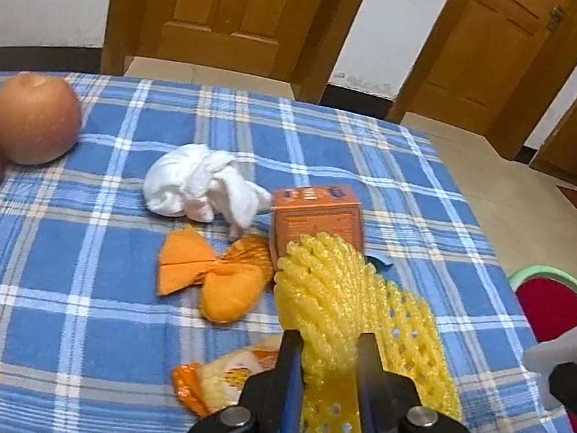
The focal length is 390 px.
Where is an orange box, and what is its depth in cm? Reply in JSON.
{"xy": [318, 221], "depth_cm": 20.8}
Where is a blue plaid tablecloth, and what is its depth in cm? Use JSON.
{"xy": [26, 280], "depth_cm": 16.8}
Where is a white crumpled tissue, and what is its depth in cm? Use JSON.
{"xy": [199, 189], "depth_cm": 22.2}
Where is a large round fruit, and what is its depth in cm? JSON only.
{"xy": [34, 117], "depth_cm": 19.0}
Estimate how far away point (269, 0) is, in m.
1.433
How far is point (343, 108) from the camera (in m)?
1.729
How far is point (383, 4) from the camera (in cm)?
135.6
